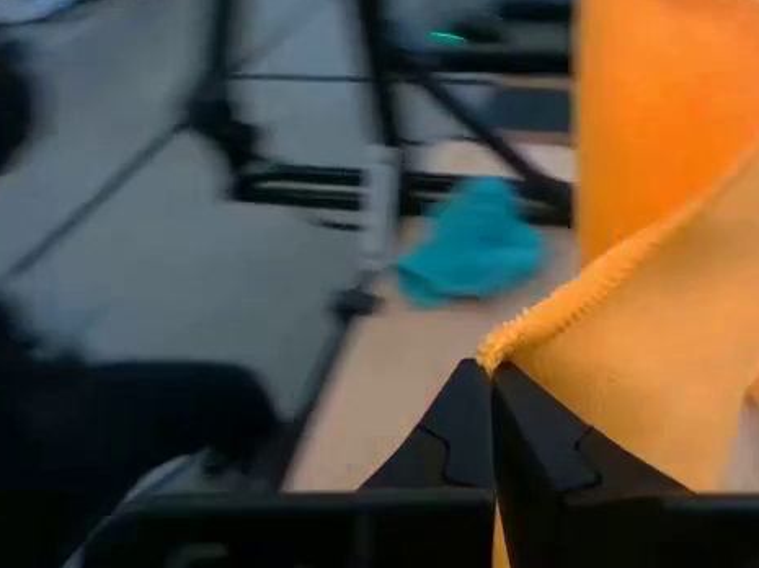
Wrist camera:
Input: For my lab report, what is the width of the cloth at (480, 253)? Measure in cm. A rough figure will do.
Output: 17 cm
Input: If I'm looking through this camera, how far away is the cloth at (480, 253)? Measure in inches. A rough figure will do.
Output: 24 in
